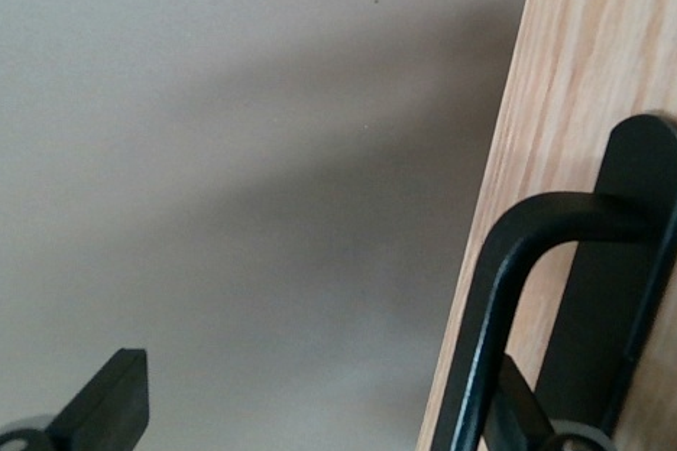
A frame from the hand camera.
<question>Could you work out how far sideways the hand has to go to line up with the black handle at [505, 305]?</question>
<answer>right 46 mm</answer>
